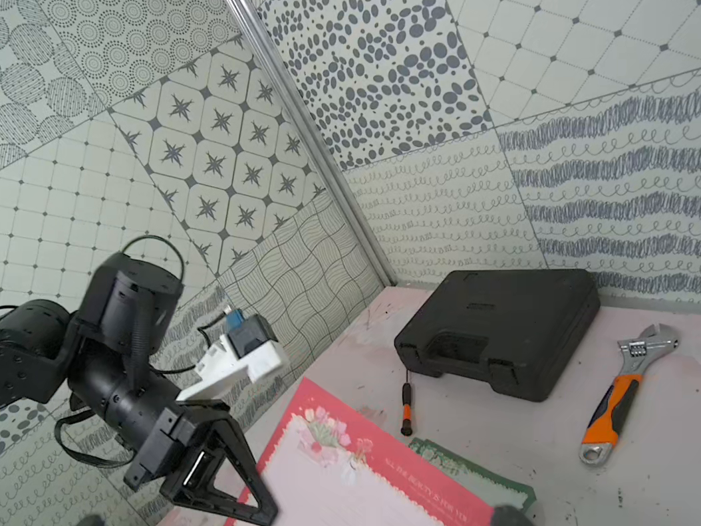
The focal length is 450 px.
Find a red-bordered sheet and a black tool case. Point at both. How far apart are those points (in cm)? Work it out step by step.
Red-bordered sheet: at (336, 436), depth ≈ 34.2 cm
Black tool case: at (500, 326), depth ≈ 60.1 cm
Difference across the image ≈ 25.2 cm
Depth difference = 60.1 - 34.2 = 25.9 cm
Distance = √(difference across the image² + depth difference²) = √(25.2² + 25.9²) = 36.1 cm
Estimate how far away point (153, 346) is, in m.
0.370
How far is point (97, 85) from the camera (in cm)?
75.5
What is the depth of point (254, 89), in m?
0.894
